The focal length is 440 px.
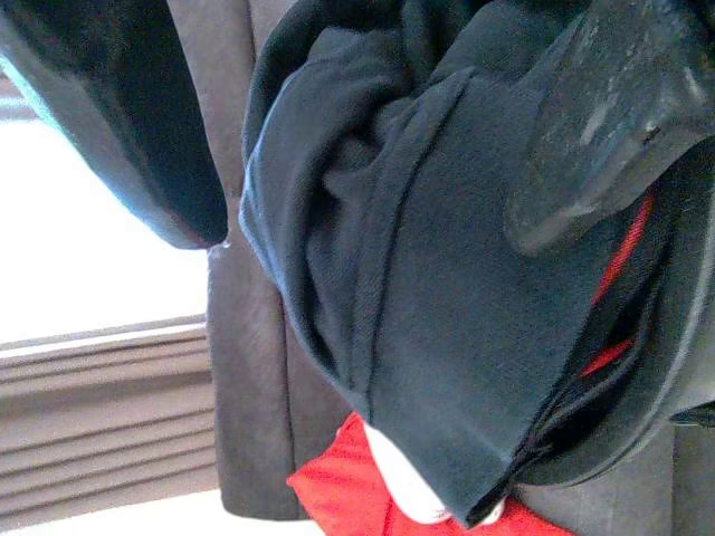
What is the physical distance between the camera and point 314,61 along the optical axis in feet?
0.490

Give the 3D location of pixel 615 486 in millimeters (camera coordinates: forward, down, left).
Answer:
(507, 249, -299)

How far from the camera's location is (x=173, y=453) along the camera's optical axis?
1.143 meters

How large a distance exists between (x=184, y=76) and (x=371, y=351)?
9.2cm

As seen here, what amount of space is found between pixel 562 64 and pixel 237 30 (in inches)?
37.56

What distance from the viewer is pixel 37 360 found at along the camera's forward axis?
1.037m

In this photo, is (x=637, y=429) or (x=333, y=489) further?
(x=333, y=489)

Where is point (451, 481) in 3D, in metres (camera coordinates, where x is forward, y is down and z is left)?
(0.144, 0.069, -0.031)

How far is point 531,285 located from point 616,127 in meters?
0.051

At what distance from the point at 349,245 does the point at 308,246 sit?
0.054 feet

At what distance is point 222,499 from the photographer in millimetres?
1002

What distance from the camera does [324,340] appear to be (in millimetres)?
156

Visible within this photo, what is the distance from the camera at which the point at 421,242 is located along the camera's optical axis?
117 millimetres

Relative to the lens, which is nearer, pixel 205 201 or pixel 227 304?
pixel 205 201

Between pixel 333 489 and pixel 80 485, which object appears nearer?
pixel 333 489

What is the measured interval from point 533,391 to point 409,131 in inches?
2.83

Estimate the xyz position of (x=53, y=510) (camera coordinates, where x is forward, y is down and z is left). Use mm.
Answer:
(1059, 580, 745)

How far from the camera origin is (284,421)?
36.71 inches

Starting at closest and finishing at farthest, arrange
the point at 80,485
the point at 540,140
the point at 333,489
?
the point at 540,140
the point at 333,489
the point at 80,485

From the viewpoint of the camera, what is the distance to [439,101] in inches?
4.33

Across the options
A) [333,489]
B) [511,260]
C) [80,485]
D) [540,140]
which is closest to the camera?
[540,140]

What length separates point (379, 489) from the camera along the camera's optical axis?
2.431ft

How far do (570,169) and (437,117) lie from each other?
0.153ft
